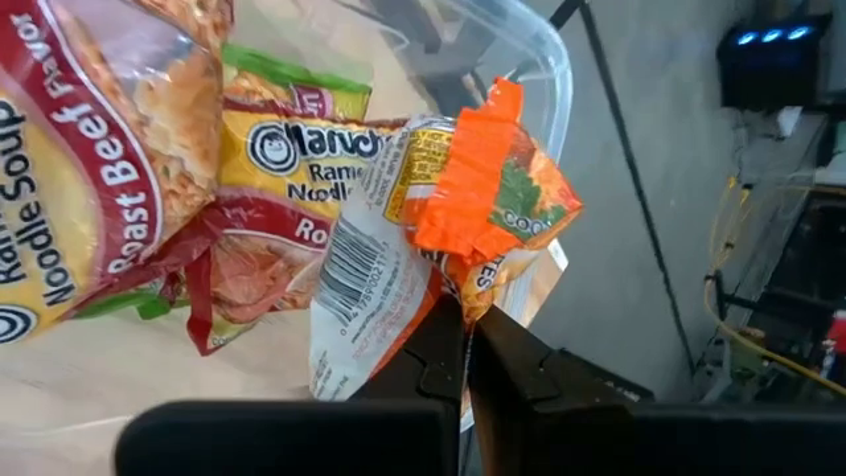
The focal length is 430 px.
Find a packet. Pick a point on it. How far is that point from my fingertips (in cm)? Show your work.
Where the fingertips would meet: pixel (464, 313), depth ≈ 10.9 cm
Packet: pixel (463, 193), depth ≈ 9.6 cm
Forward = object depth − fingertip depth = 9.6 − 10.9 = -1.3 cm
Right of the fingertips ≈ -0.1 cm
Down from the fingertips ≈ -2.9 cm
Distance = √(forward² + right² + down²) = √((-1.3)² + (-0.1)² + (-2.9)²) = 3.2 cm
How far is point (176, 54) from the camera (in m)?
0.133
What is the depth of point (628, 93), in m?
2.179
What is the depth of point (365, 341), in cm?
11.4
